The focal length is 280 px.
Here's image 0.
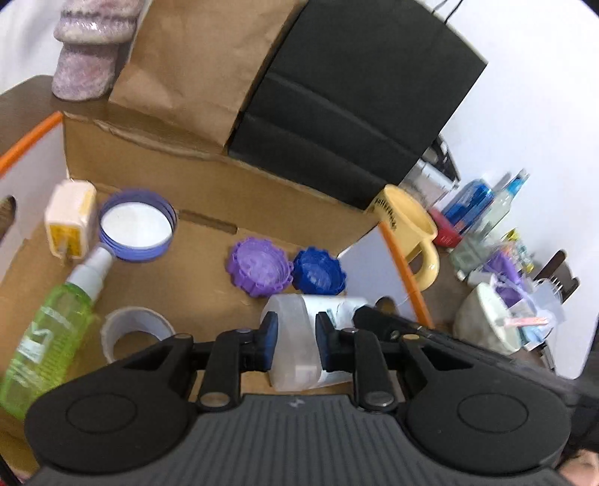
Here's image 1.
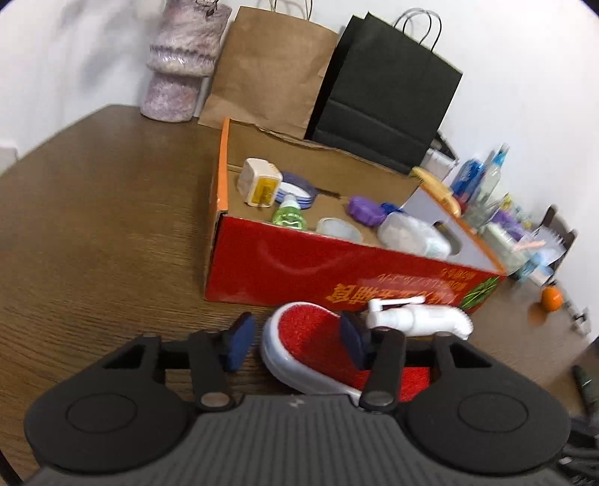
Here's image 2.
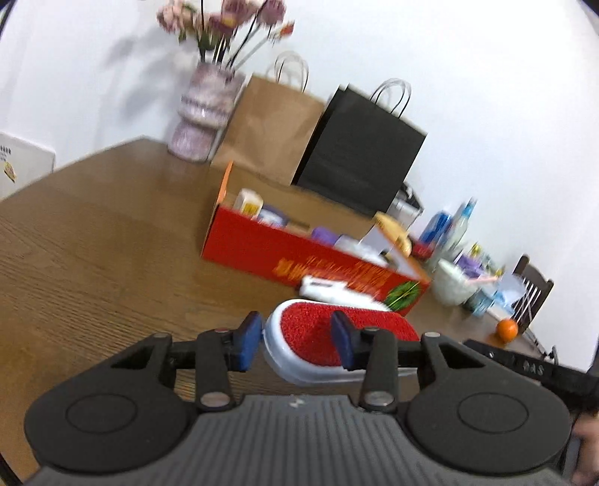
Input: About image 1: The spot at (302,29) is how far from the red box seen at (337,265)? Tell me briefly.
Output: About 48.7 cm apart.
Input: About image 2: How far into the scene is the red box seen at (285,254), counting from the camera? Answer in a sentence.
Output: The depth is 32.4 cm.
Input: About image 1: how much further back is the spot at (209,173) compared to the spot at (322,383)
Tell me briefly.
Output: Roughly 20.0 cm.
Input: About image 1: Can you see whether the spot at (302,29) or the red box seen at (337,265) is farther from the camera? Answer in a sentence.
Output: The spot at (302,29) is the more distant one.
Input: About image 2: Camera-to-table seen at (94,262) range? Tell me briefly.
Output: Somewhere near 21.6 cm.
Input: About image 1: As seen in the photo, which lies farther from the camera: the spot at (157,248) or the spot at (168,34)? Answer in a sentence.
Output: The spot at (168,34) is deeper.
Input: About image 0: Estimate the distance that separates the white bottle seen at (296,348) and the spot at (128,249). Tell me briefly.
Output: Somewhere around 14.0 cm.
